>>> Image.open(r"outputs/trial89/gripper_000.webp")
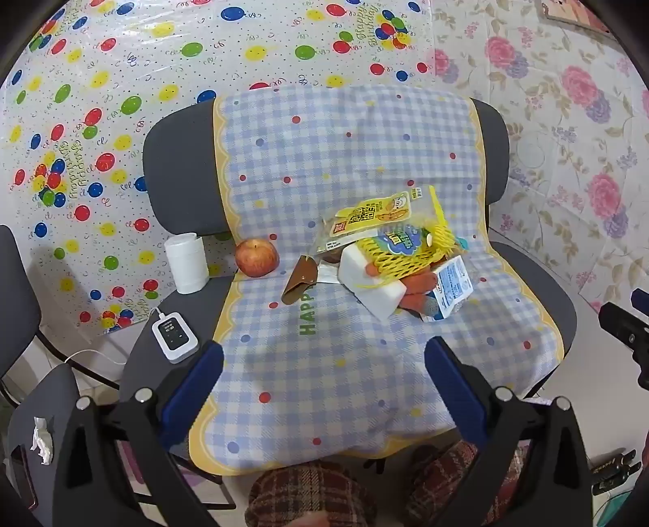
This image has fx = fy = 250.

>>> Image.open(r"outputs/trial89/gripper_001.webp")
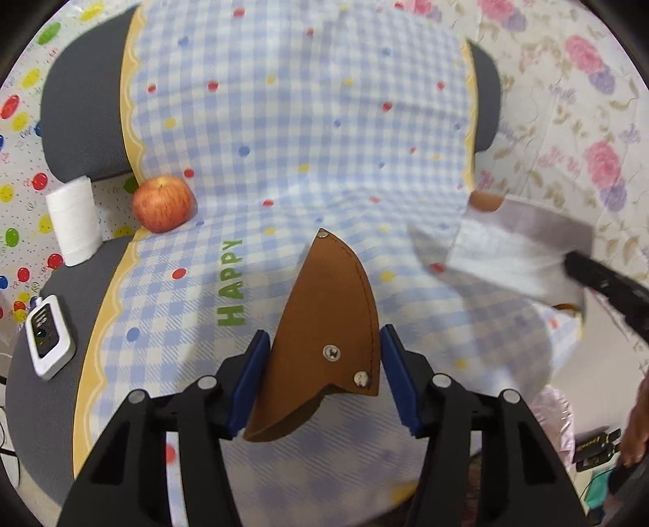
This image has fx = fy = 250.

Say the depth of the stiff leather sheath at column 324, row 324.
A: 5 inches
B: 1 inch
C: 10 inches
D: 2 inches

A

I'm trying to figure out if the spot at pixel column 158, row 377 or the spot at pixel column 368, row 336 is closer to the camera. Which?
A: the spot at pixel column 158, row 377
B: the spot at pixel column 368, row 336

B

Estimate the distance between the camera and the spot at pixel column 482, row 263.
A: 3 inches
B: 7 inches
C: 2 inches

B

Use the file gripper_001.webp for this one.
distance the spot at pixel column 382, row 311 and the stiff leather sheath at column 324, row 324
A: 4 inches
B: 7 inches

A

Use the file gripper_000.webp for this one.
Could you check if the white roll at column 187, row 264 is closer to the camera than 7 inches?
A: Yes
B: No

B

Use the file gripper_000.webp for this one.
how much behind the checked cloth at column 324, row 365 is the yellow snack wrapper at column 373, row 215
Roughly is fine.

2 inches

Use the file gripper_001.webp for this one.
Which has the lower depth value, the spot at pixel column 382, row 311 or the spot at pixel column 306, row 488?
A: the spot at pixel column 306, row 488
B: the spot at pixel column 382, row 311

A

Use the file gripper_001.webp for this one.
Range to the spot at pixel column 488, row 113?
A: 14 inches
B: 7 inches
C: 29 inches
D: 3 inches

A

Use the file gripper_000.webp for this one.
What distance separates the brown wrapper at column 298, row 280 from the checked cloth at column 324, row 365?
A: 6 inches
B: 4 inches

A

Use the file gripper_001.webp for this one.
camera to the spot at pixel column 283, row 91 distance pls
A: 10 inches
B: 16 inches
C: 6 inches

A

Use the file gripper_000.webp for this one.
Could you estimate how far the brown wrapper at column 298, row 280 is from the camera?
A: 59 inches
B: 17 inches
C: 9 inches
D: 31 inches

B

